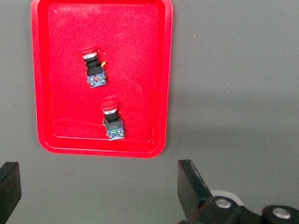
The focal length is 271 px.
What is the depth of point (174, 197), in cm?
60.0
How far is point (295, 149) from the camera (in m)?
0.553
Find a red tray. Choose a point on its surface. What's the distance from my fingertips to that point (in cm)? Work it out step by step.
Where the fingertips would meet: at (99, 178), depth ≈ 16.4 cm
Red tray: at (59, 115), depth ≈ 57.9 cm
Ahead = object depth − fingertip depth = 57.9 − 16.4 = 41.5 cm
Right of the fingertips ≈ -11.3 cm
Down from the fingertips ≈ 2.2 cm
Distance = √(ahead² + right² + down²) = √(41.5² + (-11.3)² + 2.2²) = 43.1 cm
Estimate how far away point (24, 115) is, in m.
0.585
